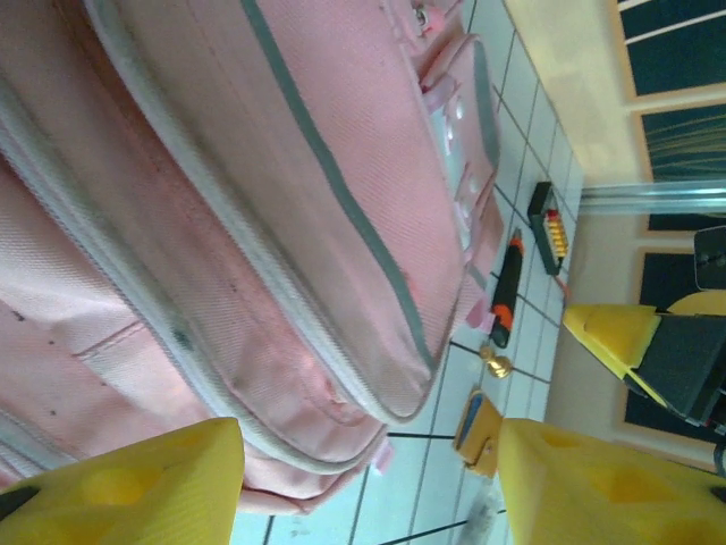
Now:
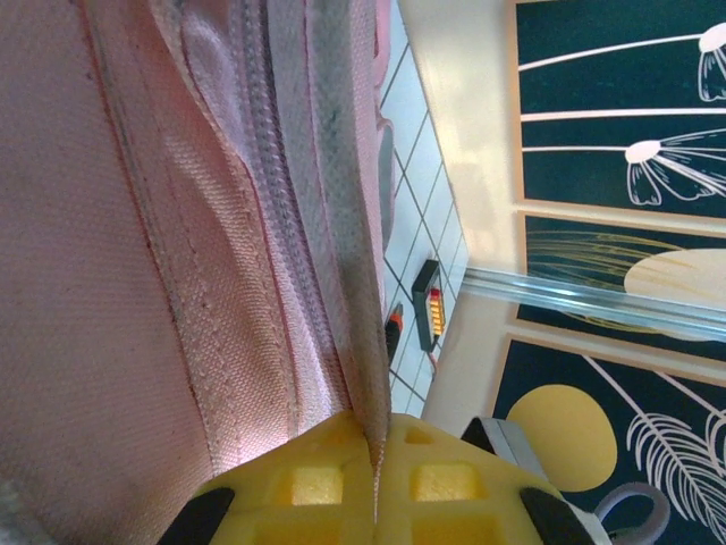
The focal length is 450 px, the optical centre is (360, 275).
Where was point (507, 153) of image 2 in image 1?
[609, 51]
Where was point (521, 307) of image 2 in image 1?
[651, 217]
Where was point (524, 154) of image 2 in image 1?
[629, 47]
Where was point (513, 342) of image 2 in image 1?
[647, 255]
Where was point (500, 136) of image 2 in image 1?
[599, 35]
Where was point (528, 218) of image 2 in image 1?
[644, 118]
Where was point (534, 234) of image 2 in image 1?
[655, 134]
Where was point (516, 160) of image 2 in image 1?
[621, 56]
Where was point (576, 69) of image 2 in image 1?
out of view
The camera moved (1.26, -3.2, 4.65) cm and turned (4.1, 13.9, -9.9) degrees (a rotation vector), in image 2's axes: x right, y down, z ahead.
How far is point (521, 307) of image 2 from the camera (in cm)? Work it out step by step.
Same point in image 1: (651, 217)
Lens distortion: small
With the camera's turn undone = (651, 217) rotated by (-4.1, -13.9, 9.9) degrees = (517, 290)
Parallax in y = 290 - 307 = -17 px
Pixels from centre = 290 - 275 = 15 px
Depth = (focal length · move down - pixels from centre · move ahead) / parallax = (450 · (-3.2) - 15 · 4.65) / (-17) = (-1440 - 69.75) / (-17) = -1509.75 / (-17) = 88.8 cm
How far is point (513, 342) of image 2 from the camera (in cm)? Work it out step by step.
Same point in image 1: (647, 255)
Lens distortion: small
With the camera's turn undone = (647, 255) rotated by (-4.1, -13.9, 9.9) degrees = (509, 323)
Parallax in y = 323 - 342 = -19 px
Pixels from centre = 323 - 275 = 48 px
Depth = (focal length · move down - pixels from centre · move ahead) / parallax = (450 · (-3.2) - 48 · 4.65) / (-19) = (-1440 - 223.2) / (-19) = -1663.2 / (-19) = 87.5 cm
